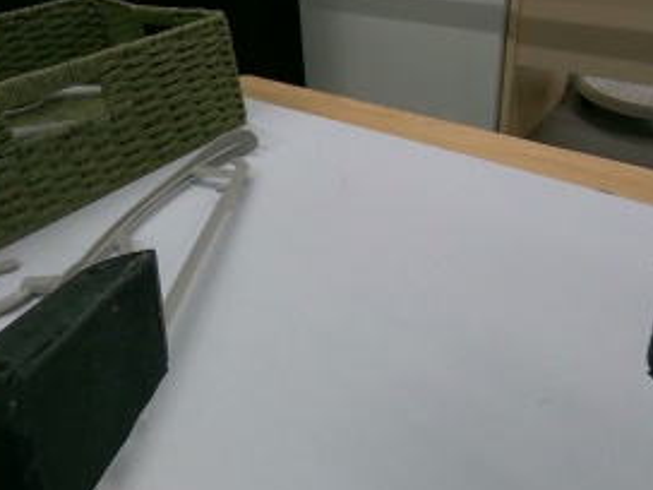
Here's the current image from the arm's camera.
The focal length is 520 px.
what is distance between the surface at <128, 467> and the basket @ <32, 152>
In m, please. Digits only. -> 0.287
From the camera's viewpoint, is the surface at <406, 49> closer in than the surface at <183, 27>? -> no
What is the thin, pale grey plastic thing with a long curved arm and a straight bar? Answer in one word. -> Hanger
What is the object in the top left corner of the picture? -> A green woven basket
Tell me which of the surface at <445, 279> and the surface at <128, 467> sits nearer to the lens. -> surface at <128, 467>
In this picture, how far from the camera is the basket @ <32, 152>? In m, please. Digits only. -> 0.438
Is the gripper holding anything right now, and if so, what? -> Nothing, it looks empty
